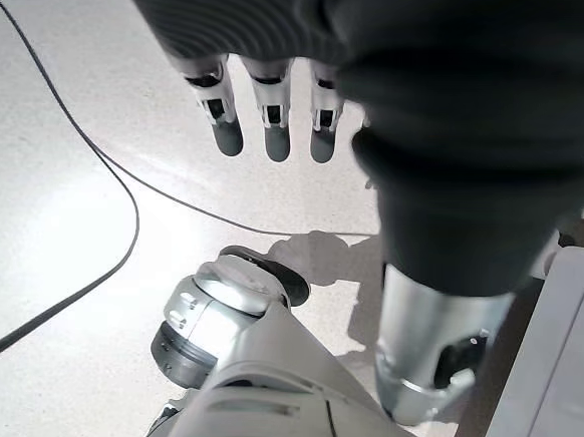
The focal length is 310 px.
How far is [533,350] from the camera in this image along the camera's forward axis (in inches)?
21.60

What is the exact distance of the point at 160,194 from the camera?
2.015 ft

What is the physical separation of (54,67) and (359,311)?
2.498ft

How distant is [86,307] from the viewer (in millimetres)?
579

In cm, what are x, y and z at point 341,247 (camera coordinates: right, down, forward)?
(10.7, 6.1, 65.1)

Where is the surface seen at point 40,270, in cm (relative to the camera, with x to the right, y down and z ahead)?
(-46.3, 9.7, 57.8)

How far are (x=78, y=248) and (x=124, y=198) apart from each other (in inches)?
4.87

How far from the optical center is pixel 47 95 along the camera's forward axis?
60.9cm

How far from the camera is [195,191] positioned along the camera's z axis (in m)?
0.62

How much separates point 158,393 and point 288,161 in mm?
520

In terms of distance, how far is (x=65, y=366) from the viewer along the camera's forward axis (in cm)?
56.7

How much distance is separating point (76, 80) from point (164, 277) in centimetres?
40.6

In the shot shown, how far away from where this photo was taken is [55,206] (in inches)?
23.28

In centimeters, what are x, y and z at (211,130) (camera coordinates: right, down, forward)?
(-16.2, -17.6, 64.2)

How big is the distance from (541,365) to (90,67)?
38.79 inches

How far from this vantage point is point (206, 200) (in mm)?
626

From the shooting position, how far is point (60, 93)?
613mm

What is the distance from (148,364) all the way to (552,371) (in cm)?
71.1
